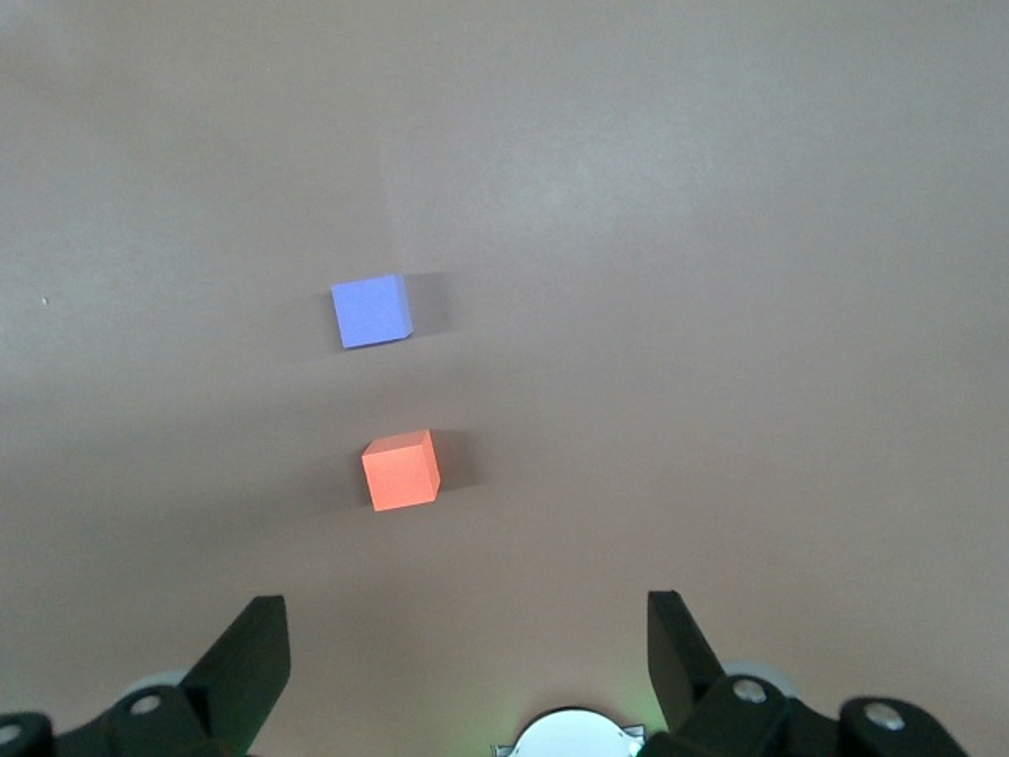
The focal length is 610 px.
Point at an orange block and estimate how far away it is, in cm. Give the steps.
Location: (398, 470)
Edge pixels: (394, 435), (407, 506)
Size in pixels = √((407 - 394)² + (506 - 435)²) = 72 px
Physical size ≈ 7.5 cm
Distance = focal length × physical size / size in pixels = 610 × 7.5 / 72 = 63.5 cm
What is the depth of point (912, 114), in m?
0.599
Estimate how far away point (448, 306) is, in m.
0.633
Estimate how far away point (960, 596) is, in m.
0.706
